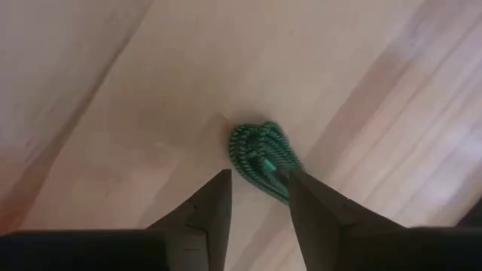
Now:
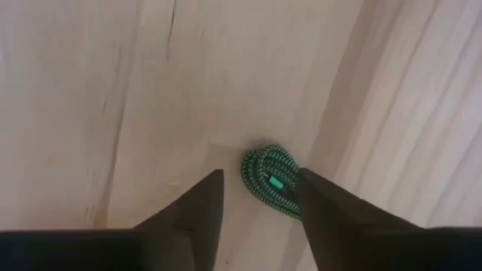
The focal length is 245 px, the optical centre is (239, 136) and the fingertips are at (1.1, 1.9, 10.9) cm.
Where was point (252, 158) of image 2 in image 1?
[244, 134]
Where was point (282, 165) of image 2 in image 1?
[275, 143]
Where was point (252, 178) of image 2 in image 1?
[243, 157]
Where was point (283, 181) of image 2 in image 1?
[276, 162]
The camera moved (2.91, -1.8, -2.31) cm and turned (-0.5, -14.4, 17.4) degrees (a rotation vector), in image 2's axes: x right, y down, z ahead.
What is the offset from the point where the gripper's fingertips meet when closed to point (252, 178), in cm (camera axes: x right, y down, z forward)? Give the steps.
Match in image 1: (243, 157)
Lens distortion: small
With the camera's turn undone = (243, 157) rotated by (0.5, 14.4, -17.4) degrees = (311, 144)
Parallax in x = 311 - 252 = 59 px
Pixels from centre = 311 - 239 = 72 px
Depth = (focal length * move right - pixels from centre * move ahead) / parallax = (245 * 2.91 - 72 * (-2.31)) / 59 = (712.95 - (-166.32)) / 59 = 879.27 / 59 = 14.9 cm
Right of the camera = (x - centre x) * depth / focal length = (252 - 239) * 14.9 / 245 = 0.8 cm
Down from the camera = (y - centre y) * depth / focal length = (178 - 136) * 14.9 / 245 = 2.6 cm
Offset = (right, down, depth) - fingertips = (0.8, 2.6, 14.9) - (1.1, 1.9, 10.9) = (-0.3, 0.7, 4.0) cm
Between the fingers? no
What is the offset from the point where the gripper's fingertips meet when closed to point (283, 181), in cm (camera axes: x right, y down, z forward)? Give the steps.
Match in image 1: (276, 162)
Lens distortion: small
With the camera's turn undone = (276, 162) rotated by (0.5, 14.4, -17.4) degrees = (348, 139)
Parallax in x = 348 - 283 = 65 px
Pixels from centre = 348 - 239 = 109 px
Depth = (focal length * move right - pixels from centre * move ahead) / parallax = (245 * 2.91 - 109 * (-2.31)) / 65 = (712.95 - (-251.79)) / 65 = 964.74 / 65 = 14.8 cm
Right of the camera = (x - centre x) * depth / focal length = (283 - 239) * 14.8 / 245 = 2.7 cm
Down from the camera = (y - centre y) * depth / focal length = (181 - 136) * 14.8 / 245 = 2.7 cm
Offset = (right, down, depth) - fingertips = (2.7, 2.7, 14.8) - (1.1, 1.9, 10.9) = (1.6, 0.8, 3.9) cm
Between the fingers? no
